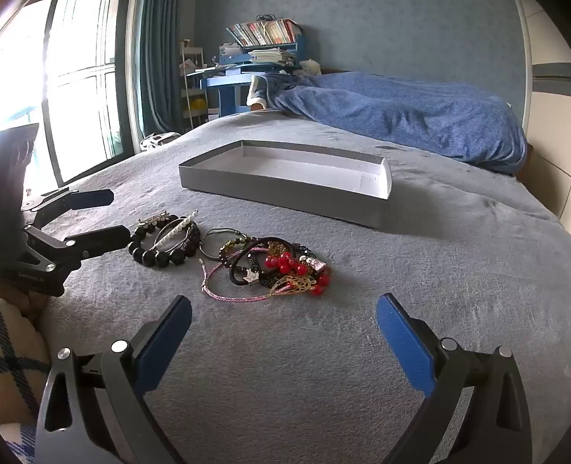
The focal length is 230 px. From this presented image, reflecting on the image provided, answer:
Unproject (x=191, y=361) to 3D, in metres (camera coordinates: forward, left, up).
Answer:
(0.113, 0.056, -0.078)

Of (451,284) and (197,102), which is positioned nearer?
(451,284)

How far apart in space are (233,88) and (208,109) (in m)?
0.39

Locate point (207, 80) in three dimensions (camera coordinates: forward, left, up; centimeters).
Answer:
(148.6, 62.0, 122.4)

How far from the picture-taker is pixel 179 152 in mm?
499

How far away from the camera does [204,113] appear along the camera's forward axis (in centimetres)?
203.1

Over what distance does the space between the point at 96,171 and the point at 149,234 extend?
2122 mm

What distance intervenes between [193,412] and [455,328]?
187mm

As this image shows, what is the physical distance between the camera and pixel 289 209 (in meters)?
0.28

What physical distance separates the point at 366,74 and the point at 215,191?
1233mm

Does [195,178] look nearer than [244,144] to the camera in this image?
Yes

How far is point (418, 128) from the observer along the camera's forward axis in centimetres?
78.4

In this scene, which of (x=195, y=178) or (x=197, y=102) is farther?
(x=197, y=102)

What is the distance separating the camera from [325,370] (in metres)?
0.12

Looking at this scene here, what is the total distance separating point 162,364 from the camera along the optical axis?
67 mm

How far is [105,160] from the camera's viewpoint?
5.166 ft

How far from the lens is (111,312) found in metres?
0.13

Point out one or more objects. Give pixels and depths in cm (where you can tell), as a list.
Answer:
- tangled cords (270,269)
- empty grey box (285,186): 25.9 cm
